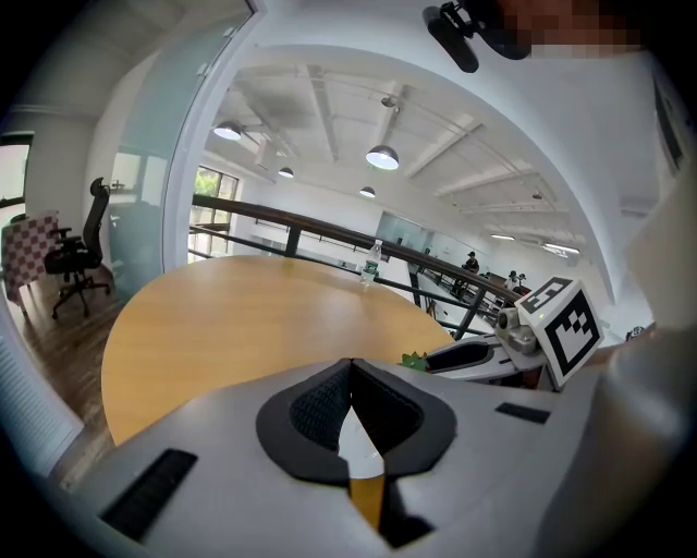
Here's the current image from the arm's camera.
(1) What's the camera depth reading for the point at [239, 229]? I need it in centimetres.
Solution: 573 cm
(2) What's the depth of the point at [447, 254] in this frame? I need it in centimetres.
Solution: 653 cm
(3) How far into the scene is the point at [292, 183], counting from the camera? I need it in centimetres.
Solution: 604 cm
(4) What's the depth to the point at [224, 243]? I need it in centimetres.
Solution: 539 cm
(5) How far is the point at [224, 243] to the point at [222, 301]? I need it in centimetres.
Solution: 685 cm
